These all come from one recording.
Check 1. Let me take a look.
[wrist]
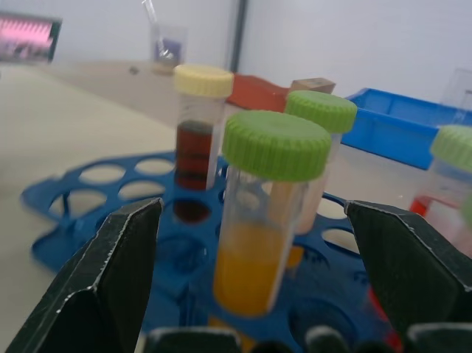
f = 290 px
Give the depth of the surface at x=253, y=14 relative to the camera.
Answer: About 855 millimetres
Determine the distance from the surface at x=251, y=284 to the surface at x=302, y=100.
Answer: About 89 millimetres
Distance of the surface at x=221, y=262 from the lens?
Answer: About 117 millimetres
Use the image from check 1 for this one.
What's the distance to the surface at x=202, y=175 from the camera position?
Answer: About 194 millimetres
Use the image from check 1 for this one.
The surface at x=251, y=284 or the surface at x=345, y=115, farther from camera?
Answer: The surface at x=345, y=115
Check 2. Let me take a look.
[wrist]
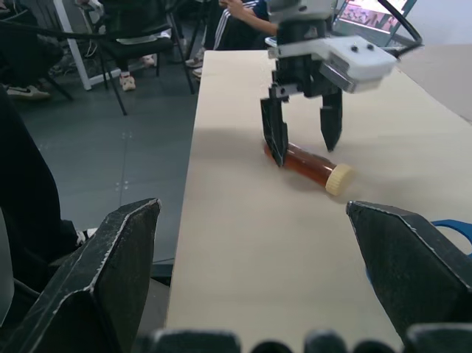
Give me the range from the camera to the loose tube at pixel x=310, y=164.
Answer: About 299 millimetres
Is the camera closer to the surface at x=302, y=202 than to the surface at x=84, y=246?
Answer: No
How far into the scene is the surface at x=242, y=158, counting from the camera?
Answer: About 345 millimetres
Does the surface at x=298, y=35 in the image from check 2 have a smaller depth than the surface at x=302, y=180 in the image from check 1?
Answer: No
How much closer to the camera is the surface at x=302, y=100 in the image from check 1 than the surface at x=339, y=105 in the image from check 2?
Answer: 163 millimetres
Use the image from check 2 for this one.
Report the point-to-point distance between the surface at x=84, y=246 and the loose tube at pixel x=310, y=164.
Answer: About 262 millimetres
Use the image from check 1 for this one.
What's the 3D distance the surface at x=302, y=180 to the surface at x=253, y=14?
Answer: About 902 millimetres
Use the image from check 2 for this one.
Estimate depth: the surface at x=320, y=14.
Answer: About 251 millimetres
